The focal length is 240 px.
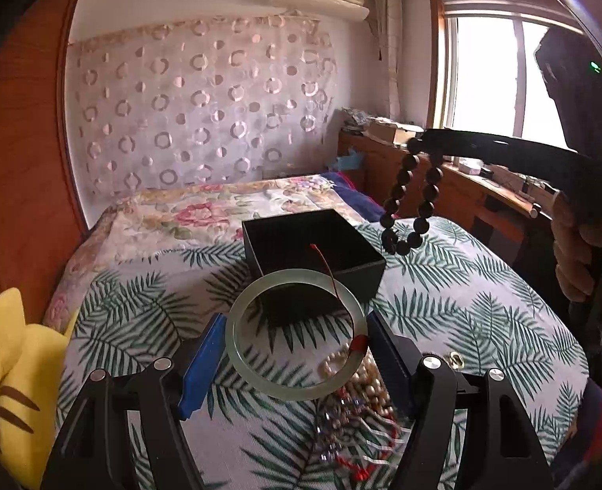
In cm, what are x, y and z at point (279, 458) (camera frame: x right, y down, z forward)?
(-1.5, 15.4, 12.4)

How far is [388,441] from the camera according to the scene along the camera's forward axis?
13.4cm

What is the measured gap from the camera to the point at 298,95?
1.796 metres

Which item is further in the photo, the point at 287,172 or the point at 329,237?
the point at 287,172

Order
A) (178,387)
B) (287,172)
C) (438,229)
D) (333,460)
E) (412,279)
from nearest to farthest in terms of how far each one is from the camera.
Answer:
(178,387)
(333,460)
(412,279)
(438,229)
(287,172)

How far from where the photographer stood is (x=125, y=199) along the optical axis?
1074 millimetres

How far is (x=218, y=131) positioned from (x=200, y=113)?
0.224m

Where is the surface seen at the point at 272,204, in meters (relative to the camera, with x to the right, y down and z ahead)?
(-0.140, -0.196, 1.164)

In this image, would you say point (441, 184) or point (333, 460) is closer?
point (333, 460)

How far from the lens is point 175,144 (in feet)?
5.370

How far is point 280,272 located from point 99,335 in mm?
240

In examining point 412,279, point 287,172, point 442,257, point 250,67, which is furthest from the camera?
point 287,172

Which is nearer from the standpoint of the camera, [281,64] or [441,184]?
[441,184]

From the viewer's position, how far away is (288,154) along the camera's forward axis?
6.764 feet

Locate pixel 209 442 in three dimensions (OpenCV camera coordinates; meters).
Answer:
(-0.069, 0.148, 0.128)

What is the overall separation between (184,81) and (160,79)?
0.686 ft

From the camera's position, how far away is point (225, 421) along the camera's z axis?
146 mm

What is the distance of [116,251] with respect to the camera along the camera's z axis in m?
0.700

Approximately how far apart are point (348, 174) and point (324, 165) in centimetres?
45.8

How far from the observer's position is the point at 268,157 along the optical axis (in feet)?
6.634

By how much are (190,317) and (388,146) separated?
178.3 centimetres

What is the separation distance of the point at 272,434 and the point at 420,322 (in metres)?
0.190

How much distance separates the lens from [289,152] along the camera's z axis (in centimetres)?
205.3
